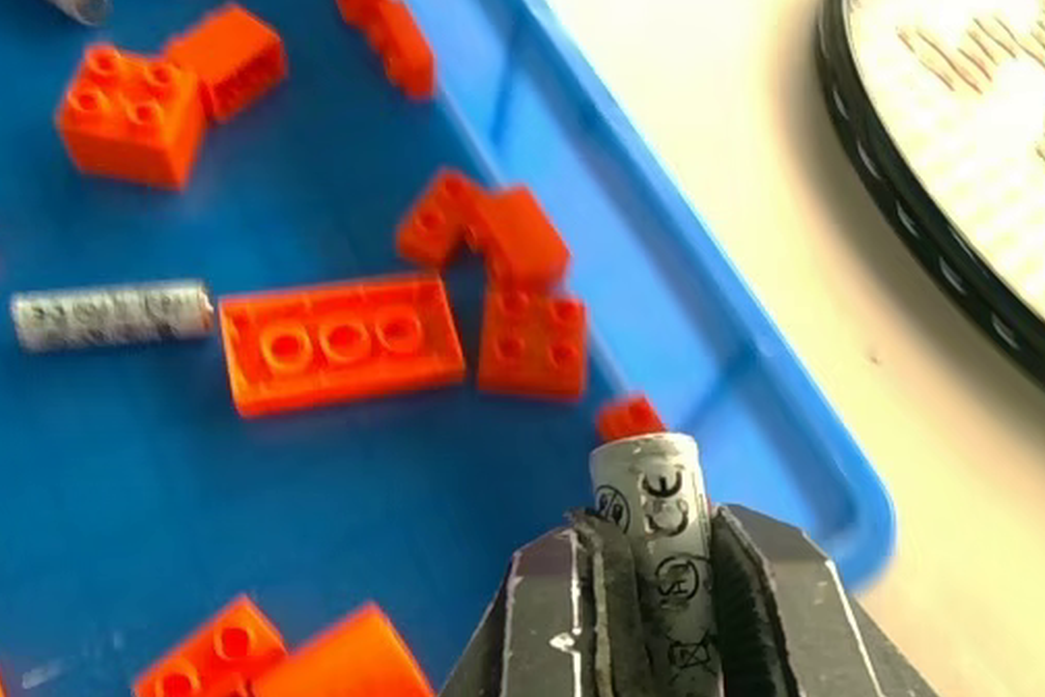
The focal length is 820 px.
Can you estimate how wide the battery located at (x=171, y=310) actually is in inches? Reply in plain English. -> It measures about 0.6 inches.
